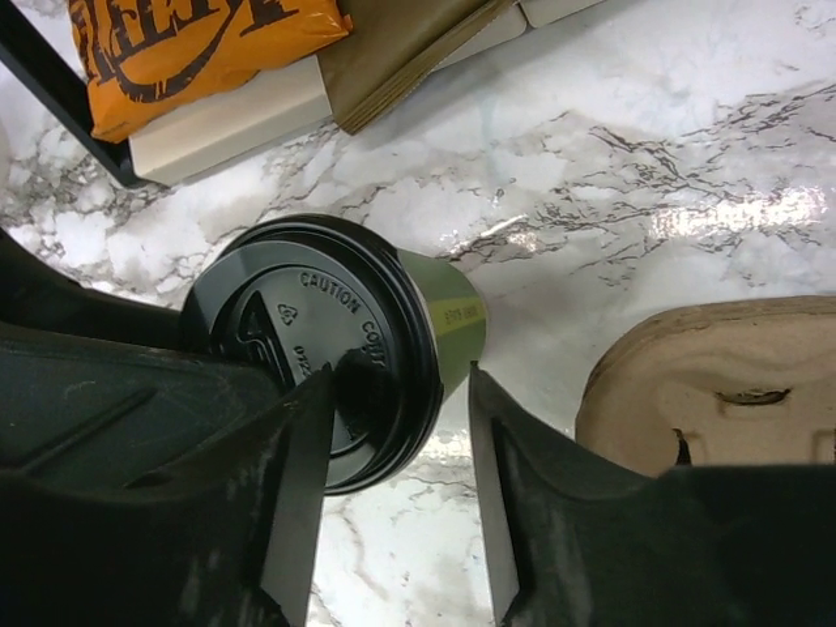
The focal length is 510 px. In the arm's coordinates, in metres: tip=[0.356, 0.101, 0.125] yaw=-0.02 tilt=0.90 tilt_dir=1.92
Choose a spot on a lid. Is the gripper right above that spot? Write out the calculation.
Lid: at (301, 314)
Going straight down, the gripper lands at: (400, 384)
Gap right in the picture ~ -0.027 m
Gap up in the picture ~ 0.020 m
Picture right, in the arm's axes = (cos(yaw), sin(yaw)) = (cos(-0.02), sin(-0.02)) = (1.000, -0.020)
Picture up, in the arm's axes = (-sin(yaw), cos(yaw)) = (0.020, 1.000)
Move = gap right * picture right + gap up * picture up = -0.027 * (1.000, -0.020) + 0.020 * (0.020, 1.000) = (-0.027, 0.021) m
Goal = tip + move = (0.356, 0.101) + (-0.027, 0.021) = (0.329, 0.122) m
Length of the move = sqrt((-0.027)**2 + 0.021**2) = 0.034 m
Lined up (within 0.02 m)? 0.034 >= 0.02, so no
